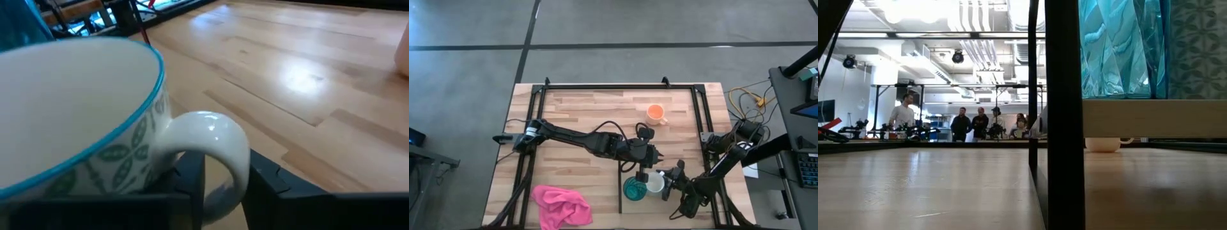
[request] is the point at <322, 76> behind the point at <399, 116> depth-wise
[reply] Yes.
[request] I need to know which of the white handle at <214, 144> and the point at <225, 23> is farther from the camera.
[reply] The point at <225, 23>.
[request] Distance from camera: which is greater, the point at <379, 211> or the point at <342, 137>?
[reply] The point at <342, 137>.
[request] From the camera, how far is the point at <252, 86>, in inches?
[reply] About 11.9 inches.
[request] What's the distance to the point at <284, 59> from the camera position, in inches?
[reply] About 13.5 inches.
